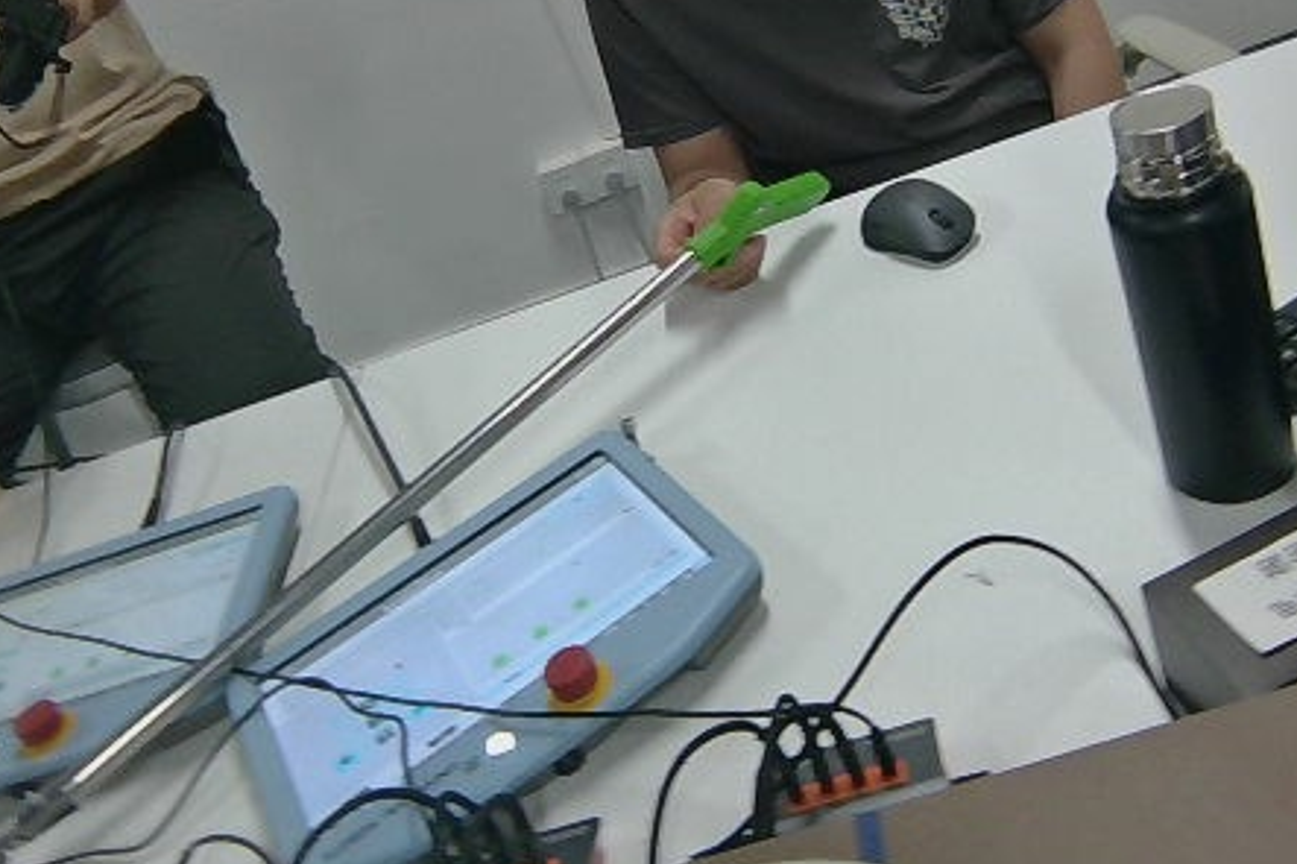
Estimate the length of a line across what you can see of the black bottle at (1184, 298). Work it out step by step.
Actual span ≈ 6.4 cm
Edges: (1131, 310), (1265, 281)
Span in pixels = √((1265 - 1131)² + (310 - 281)²) = 137 px
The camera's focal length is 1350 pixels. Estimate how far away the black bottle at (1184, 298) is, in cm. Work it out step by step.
Distance from the camera = focal length × actual span / span in pixels = 1350 × 6.4 / 137 = 63.1 cm
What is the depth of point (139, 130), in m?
1.469
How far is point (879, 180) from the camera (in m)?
1.407
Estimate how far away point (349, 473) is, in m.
1.083
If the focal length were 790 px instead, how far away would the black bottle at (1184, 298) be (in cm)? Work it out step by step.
Distance from the camera = focal length × actual span / span in pixels = 790 × 6.4 / 137 = 36.9 cm
